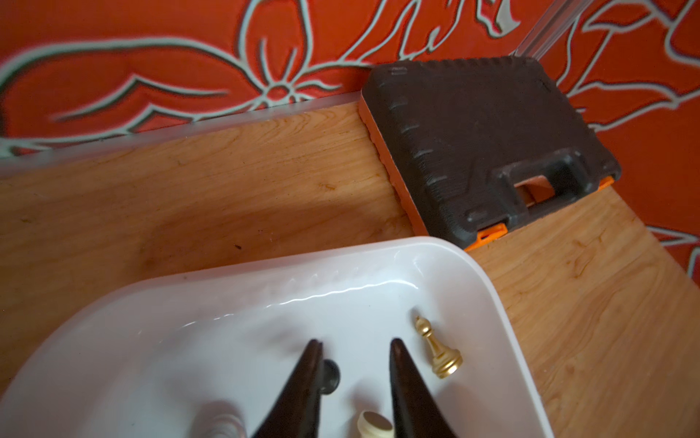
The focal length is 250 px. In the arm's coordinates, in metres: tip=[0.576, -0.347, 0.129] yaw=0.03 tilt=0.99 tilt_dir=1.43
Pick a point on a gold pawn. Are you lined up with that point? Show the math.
Gold pawn: pixel (446, 356)
Spot straight below the gripper: (319, 352)
Offset right in the image ≈ 0.091 m
Offset up in the image ≈ -0.003 m
Image right, in the arm's axes = (cos(yaw), sin(yaw)) = (cos(0.03), sin(0.03)) = (1.000, 0.030)
Image up, in the arm's axes = (-sin(yaw), cos(yaw)) = (-0.030, 1.000)
Move = offset right · image right + offset up · image up = 0.091 · (1.000, 0.030) + (-0.003) · (-0.030, 1.000) = (0.091, 0.000) m
Target = tip + move = (0.576, -0.347) + (0.091, 0.000) = (0.667, -0.347) m
Length of the move = √(0.091² + 0.000²) = 0.091 m
Lined up (within 0.02 m)? 0.091 ≥ 0.02, so no
